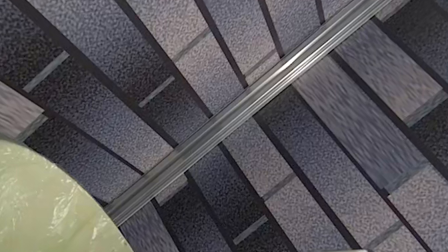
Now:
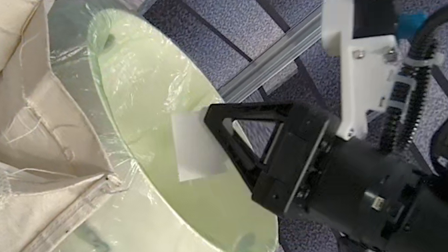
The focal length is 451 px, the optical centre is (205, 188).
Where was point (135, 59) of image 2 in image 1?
[18, 183]
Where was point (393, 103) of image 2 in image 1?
moved
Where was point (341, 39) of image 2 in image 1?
moved
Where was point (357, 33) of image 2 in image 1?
moved
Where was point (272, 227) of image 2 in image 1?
out of view
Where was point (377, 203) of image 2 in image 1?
moved
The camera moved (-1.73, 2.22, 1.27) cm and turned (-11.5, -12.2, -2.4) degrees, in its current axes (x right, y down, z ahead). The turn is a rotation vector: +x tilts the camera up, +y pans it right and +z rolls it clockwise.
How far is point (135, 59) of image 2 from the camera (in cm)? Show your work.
Match in image 1: (18, 183)
Lens distortion: small, but non-square pixels can throw off triangulation
Depth ≈ 48.7 cm
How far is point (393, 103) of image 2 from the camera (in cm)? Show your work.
Match in image 1: it moved, so can't triangulate
Depth ≈ 27.9 cm
